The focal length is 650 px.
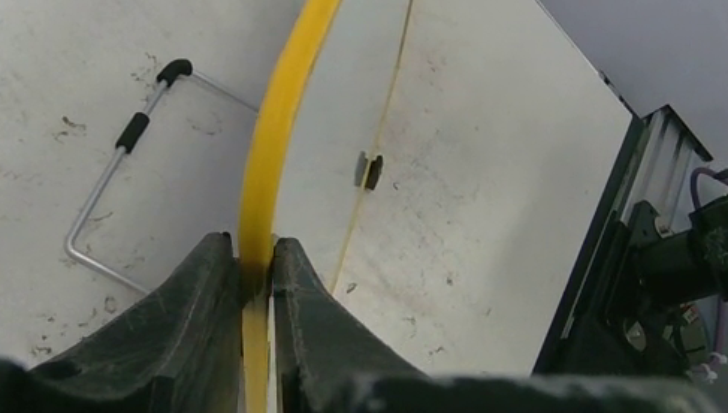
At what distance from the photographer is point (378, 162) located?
500 millimetres

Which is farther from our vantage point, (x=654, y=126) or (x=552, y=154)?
(x=654, y=126)

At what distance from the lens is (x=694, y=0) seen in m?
0.799

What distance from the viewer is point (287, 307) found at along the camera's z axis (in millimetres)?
99

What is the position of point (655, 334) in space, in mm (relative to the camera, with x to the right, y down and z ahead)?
(265, 117, 642)

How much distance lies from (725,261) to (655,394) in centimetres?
61.3

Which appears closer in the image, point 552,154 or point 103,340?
point 103,340

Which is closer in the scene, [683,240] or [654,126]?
[683,240]

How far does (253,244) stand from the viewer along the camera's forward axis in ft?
0.401

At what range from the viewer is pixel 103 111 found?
1.221 feet

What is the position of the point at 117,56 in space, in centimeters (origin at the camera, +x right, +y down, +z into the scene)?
(-15.8, -9.6, 39.4)

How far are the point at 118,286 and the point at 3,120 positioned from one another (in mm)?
112

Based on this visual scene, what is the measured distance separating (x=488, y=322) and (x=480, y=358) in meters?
0.032

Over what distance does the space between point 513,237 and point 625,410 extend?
1.819ft

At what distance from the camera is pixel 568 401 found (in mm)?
35

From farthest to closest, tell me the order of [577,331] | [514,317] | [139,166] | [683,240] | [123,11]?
[683,240] > [577,331] > [514,317] > [123,11] > [139,166]

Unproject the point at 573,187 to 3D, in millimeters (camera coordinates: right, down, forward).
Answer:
(203, -19, 669)

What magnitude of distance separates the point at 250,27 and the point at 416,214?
19.1 cm

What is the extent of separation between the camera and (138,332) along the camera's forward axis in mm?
86

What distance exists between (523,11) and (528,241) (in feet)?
1.010

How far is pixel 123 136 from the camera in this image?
1.221 feet

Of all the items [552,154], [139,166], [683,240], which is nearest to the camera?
[139,166]

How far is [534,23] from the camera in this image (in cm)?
76.2
